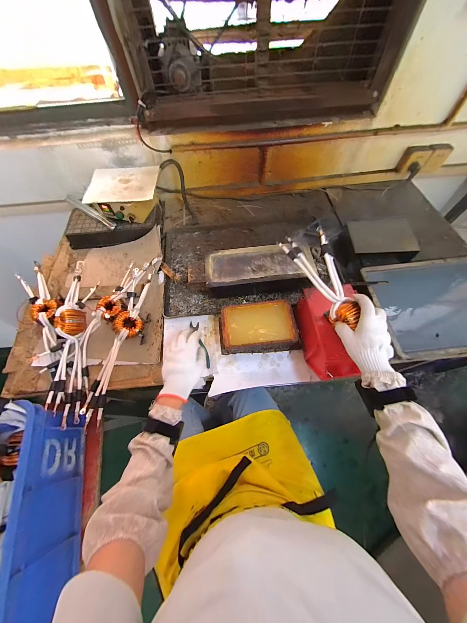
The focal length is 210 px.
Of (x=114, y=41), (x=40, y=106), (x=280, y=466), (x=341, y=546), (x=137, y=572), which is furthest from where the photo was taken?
(x=40, y=106)

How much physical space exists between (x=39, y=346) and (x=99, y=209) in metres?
0.54

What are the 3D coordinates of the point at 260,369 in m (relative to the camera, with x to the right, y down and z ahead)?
(0.074, 0.164, 0.601)

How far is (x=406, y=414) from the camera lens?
327 mm

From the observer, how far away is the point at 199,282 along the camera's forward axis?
0.67m

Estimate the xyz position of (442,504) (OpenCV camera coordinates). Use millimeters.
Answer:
(252, 233, 256)

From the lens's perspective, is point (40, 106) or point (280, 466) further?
point (40, 106)

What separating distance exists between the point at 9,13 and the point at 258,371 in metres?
1.22

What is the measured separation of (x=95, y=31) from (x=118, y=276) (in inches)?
28.14

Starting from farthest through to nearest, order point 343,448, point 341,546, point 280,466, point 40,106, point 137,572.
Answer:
point 343,448 > point 40,106 > point 280,466 > point 137,572 > point 341,546

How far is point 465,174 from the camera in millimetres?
1031

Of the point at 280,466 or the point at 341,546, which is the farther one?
the point at 280,466

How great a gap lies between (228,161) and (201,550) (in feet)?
3.66

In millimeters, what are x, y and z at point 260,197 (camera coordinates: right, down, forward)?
(128, -543, 1020)

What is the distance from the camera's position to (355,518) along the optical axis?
41.40 inches

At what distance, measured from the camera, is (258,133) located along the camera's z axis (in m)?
0.84

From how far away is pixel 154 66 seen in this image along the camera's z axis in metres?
0.73

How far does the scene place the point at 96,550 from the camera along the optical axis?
0.902 ft

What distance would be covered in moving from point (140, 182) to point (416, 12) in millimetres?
953

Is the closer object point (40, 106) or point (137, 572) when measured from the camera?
point (137, 572)

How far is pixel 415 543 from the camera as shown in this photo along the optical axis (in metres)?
0.26

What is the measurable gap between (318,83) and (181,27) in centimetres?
46.0

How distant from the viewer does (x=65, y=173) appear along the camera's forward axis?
0.88 meters
